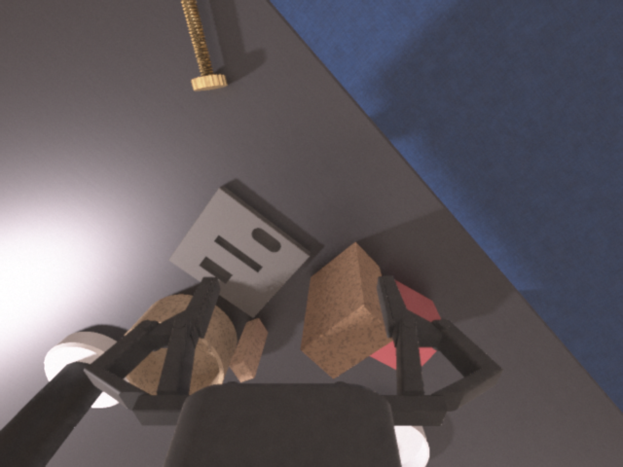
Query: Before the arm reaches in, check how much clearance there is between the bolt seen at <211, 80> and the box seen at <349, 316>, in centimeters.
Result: About 16 centimeters
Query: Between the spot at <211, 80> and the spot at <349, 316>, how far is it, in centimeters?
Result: About 18 centimeters
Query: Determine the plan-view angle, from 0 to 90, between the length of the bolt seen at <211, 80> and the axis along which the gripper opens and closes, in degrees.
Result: About 81°
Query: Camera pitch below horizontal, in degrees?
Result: About 68°
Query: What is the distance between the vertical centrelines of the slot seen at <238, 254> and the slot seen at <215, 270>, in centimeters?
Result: About 3 centimeters
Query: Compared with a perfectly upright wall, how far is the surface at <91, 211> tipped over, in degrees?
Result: About 90°
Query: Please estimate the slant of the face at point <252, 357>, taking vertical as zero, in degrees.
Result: About 0°
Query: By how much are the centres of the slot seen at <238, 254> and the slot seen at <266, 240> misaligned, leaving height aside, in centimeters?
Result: About 3 centimeters
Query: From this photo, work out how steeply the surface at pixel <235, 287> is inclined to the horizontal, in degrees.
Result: About 0°
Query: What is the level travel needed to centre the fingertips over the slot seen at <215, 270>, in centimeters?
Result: About 10 centimeters
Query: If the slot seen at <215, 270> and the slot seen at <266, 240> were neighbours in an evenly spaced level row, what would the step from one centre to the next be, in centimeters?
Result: About 6 centimeters
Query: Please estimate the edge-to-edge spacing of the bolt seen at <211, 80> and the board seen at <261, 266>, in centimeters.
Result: About 7 centimeters
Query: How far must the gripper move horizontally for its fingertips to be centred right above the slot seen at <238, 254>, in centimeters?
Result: About 7 centimeters
